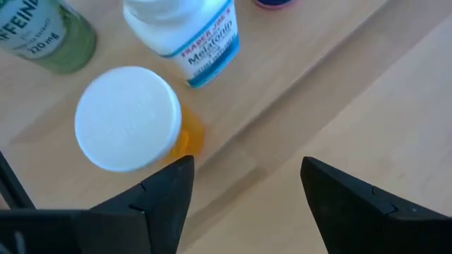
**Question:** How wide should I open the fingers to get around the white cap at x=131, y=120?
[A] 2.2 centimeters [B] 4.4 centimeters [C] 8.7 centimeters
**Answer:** B

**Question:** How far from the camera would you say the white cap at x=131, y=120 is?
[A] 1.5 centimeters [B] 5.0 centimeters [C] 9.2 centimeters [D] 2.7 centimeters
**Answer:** C

